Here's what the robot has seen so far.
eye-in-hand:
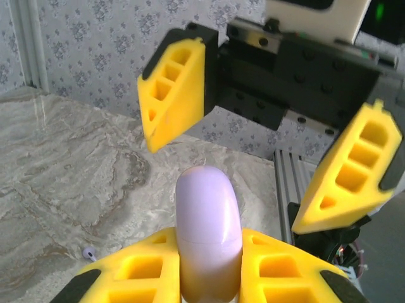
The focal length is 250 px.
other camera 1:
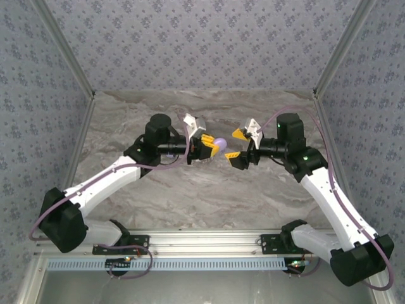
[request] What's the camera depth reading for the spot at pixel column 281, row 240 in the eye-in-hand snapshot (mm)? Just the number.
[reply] 477
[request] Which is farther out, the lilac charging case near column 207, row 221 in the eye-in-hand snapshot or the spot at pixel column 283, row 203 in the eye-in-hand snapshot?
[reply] spot at pixel column 283, row 203 in the eye-in-hand snapshot
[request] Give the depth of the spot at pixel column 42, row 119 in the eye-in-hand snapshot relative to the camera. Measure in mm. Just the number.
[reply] 580
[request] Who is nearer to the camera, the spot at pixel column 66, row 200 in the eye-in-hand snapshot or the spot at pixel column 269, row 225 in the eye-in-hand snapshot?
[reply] spot at pixel column 66, row 200 in the eye-in-hand snapshot
